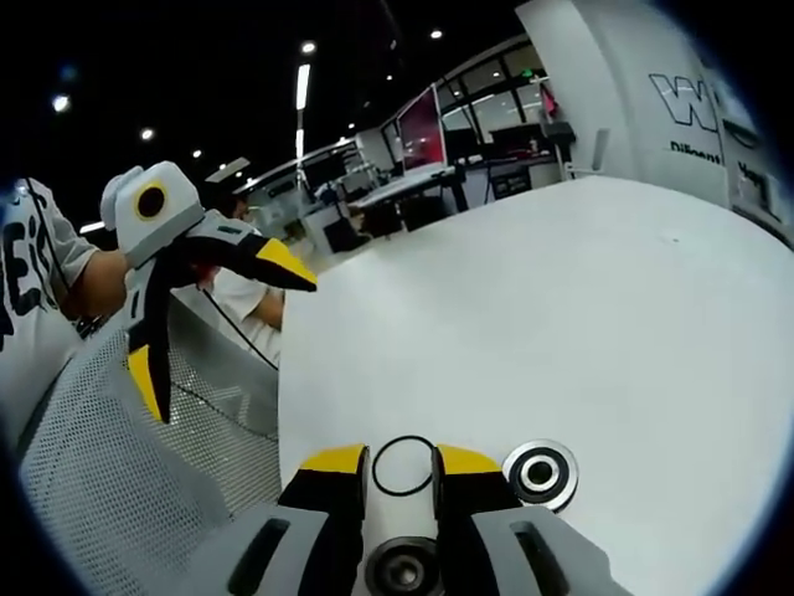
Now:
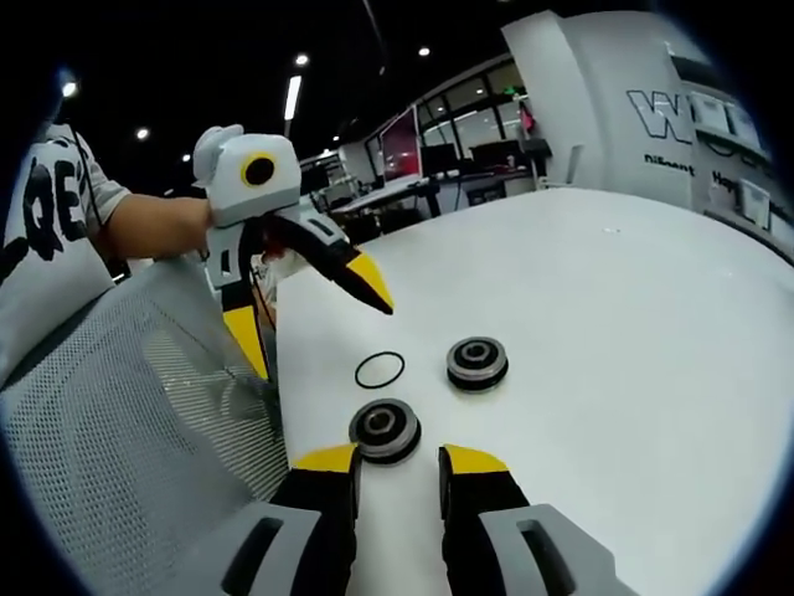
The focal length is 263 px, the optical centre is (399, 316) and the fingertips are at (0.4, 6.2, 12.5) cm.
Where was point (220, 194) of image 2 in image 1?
[124, 238]
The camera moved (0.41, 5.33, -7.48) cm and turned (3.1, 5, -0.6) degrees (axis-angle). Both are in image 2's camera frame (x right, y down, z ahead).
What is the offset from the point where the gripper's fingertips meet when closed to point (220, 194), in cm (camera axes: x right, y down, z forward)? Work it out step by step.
Same point in image 1: (124, 238)
Lens distortion: too large to triangulate
Depth ≈ 13.7 cm
Right of the camera ≈ -12.5 cm
Down from the camera ≈ -8.5 cm
From the fingertips = (right, down, depth) − fingertips = (-12.5, -8.5, 13.7) − (0.4, 6.2, 12.5) = (-12.9, -14.7, 1.2) cm
Between the fingers? no
